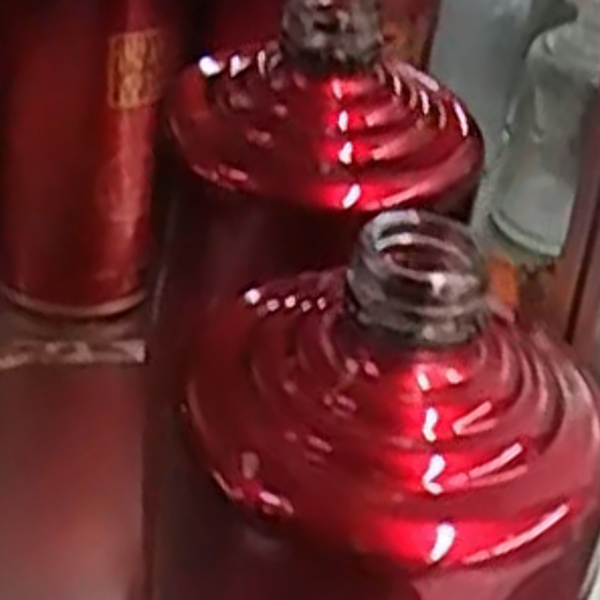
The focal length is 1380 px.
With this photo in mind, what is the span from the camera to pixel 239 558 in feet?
0.917

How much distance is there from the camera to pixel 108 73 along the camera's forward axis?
18.84 inches

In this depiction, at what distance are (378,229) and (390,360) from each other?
0.077 ft

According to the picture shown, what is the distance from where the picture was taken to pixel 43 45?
518mm

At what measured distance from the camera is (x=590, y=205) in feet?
1.736

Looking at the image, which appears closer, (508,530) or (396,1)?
(508,530)

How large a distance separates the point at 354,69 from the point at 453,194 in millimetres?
41

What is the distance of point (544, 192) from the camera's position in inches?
25.89

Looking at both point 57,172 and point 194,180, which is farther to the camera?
point 57,172

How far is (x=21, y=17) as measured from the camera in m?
0.515

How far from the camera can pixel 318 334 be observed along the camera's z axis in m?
0.257

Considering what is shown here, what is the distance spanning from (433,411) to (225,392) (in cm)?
4.1

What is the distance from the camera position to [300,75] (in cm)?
34.7

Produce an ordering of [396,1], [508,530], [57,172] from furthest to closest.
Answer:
1. [57,172]
2. [396,1]
3. [508,530]

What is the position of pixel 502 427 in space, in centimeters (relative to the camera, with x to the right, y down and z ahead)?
(3.6, 2.3, 25.2)

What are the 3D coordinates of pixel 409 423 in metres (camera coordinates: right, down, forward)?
(0.019, 0.022, 0.250)

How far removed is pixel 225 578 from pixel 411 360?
0.219 feet

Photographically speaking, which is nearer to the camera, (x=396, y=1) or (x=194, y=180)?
(x=194, y=180)

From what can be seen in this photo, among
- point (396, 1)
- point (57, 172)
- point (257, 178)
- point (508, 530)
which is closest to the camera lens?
point (508, 530)

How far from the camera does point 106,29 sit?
18.86 inches

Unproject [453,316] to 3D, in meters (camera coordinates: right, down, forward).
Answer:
(0.027, 0.003, 0.248)

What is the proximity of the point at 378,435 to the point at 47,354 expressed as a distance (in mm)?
296

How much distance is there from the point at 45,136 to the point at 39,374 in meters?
0.091
